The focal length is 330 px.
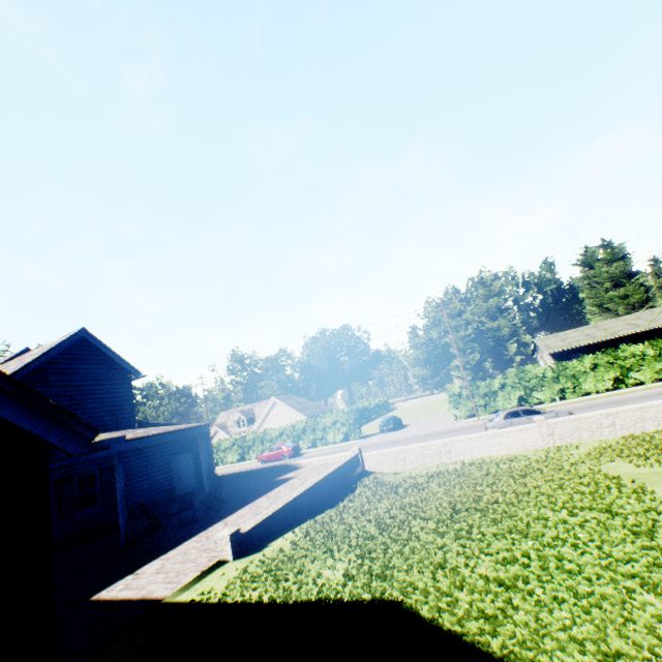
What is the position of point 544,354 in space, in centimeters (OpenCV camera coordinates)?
(2936, 320, 4550)

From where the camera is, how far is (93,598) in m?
7.58

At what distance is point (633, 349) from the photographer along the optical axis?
27.7 meters

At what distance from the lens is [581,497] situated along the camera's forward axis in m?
7.36

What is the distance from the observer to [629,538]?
520 cm

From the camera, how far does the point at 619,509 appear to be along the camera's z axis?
20.8 ft

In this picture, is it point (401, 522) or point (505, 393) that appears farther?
point (505, 393)

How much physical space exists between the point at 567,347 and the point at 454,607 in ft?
149

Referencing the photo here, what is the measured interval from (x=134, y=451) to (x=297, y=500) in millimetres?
10592

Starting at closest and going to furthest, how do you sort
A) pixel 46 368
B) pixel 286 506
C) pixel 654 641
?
pixel 654 641 < pixel 286 506 < pixel 46 368

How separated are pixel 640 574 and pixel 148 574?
984 centimetres

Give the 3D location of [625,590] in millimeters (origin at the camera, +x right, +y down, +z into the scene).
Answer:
(3660, 3223, 4117)

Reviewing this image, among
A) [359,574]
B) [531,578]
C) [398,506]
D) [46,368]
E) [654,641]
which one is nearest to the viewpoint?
[654,641]

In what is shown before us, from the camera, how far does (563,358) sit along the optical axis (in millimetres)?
41812

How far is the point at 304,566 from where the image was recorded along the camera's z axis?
7008mm

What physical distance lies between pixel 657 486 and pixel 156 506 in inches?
784

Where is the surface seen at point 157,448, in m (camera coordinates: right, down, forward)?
(-9.55, 6.47, 18.25)

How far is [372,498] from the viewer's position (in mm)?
11984

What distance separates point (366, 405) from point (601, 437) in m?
51.3

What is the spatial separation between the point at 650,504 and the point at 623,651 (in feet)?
14.1

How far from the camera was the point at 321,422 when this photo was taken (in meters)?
38.4

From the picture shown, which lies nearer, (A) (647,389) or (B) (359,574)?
(B) (359,574)

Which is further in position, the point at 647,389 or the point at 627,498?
the point at 647,389
